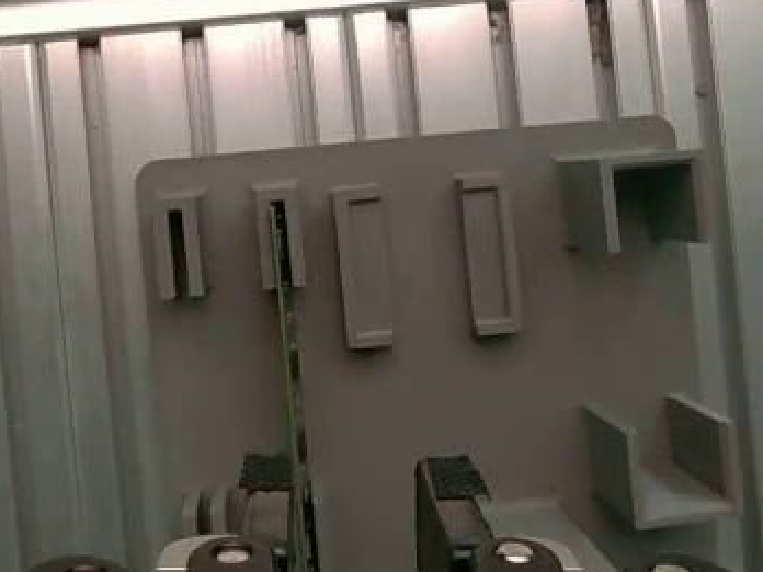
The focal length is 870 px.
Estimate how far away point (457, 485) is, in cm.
13.8
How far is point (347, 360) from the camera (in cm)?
32.6
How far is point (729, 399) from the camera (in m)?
0.338
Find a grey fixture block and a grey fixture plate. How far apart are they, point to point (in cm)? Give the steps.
Grey fixture block: at (652, 191), depth ≈ 32.3 cm
Grey fixture plate: at (487, 342), depth ≈ 32.8 cm
Difference in the image plane ≈ 8.3 cm
Depth difference = 32.8 - 32.3 = 0.5 cm
Distance = √(difference in the image plane² + depth difference²) = √(8.3² + 0.5²) = 8.3 cm
